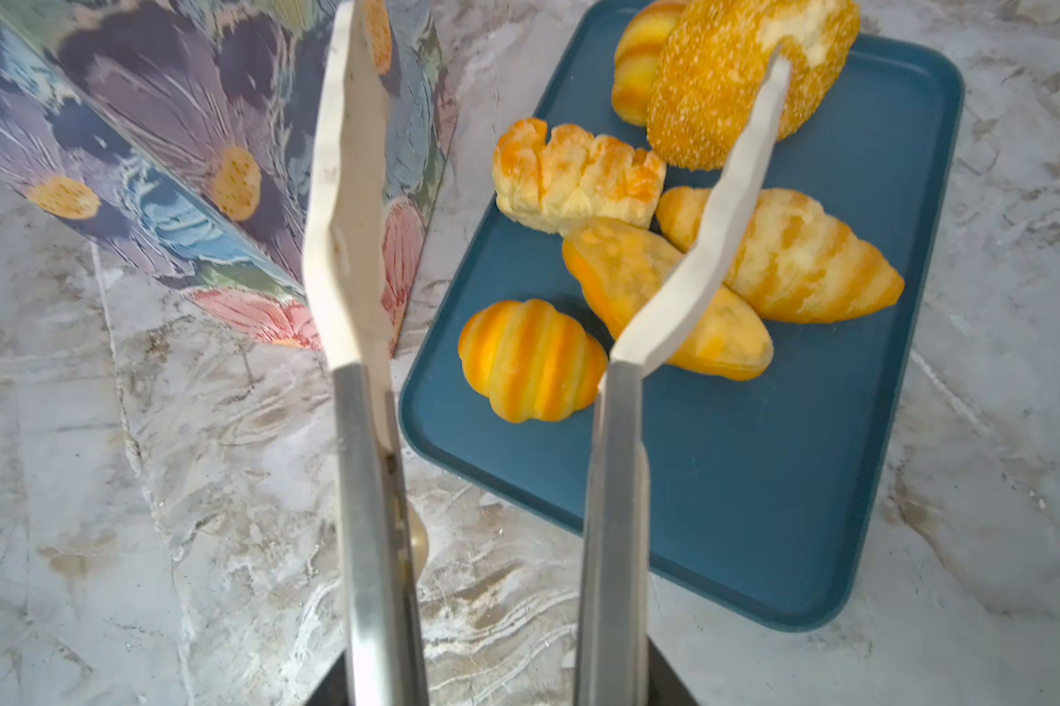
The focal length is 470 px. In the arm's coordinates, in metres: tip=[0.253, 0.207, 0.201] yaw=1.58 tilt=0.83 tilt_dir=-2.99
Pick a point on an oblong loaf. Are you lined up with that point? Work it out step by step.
Oblong loaf: pixel (607, 272)
Spot straight below the gripper: (546, 593)
Gap right in the image ≈ 0.044 m
Gap up in the image ≈ 0.160 m
Image right, in the arm's axes = (cos(yaw), sin(yaw)) = (cos(1.58), sin(1.58)) = (-0.009, 1.000)
Image up, in the arm's axes = (-sin(yaw), cos(yaw)) = (-1.000, -0.009)
Move = gap right × image right + gap up × image up = 0.044 × (-0.009, 1.000) + 0.160 × (-1.000, -0.009) = (-0.160, 0.043) m
Target = tip + move = (0.253, 0.207) + (-0.160, 0.043) = (0.093, 0.250) m
Distance to move = √((-0.160)² + 0.043²) = 0.166 m
Lined up (within 0.02 m)? 0.166 ≥ 0.02, so no
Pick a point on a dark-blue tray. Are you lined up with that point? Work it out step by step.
Dark-blue tray: pixel (781, 488)
Spot straight below the gripper: (546, 593)
Gap right in the image ≈ 0.134 m
Gap up in the image ≈ 0.051 m
Image right, in the arm's axes = (cos(yaw), sin(yaw)) = (cos(1.58), sin(1.58)) = (-0.009, 1.000)
Image up, in the arm's axes = (-sin(yaw), cos(yaw)) = (-1.000, -0.009)
Move = gap right × image right + gap up × image up = 0.134 × (-0.009, 1.000) + 0.051 × (-1.000, -0.009) = (-0.052, 0.134) m
Target = tip + move = (0.253, 0.207) + (-0.052, 0.134) = (0.201, 0.341) m
Distance to move = √((-0.052)² + 0.134²) = 0.144 m
Lined up (within 0.02 m)? 0.144 ≥ 0.02, so no
